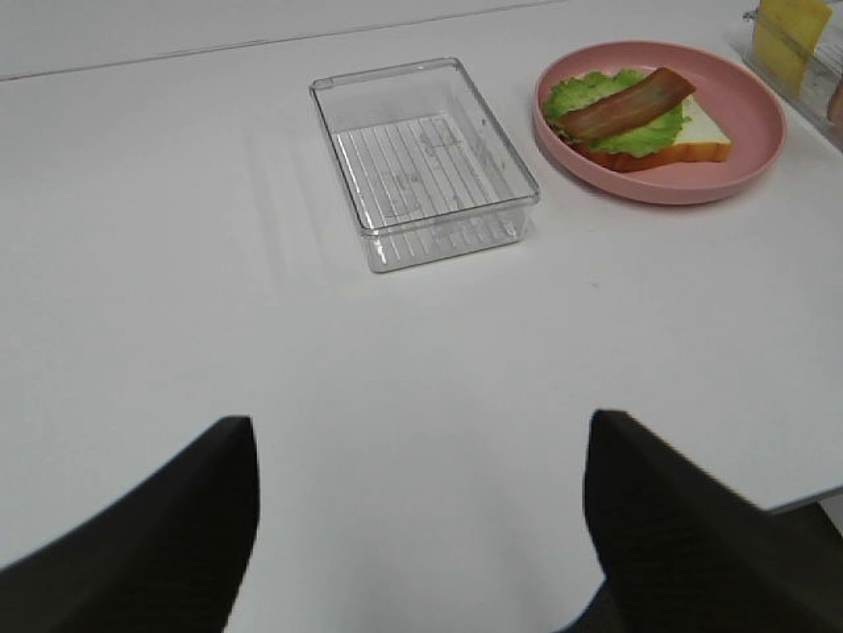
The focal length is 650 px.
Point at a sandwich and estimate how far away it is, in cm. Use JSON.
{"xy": [630, 119], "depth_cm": 54.1}
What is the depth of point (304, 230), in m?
0.506
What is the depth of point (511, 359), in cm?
43.0
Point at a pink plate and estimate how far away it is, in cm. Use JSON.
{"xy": [739, 102], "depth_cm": 58.5}
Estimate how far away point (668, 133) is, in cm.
53.9
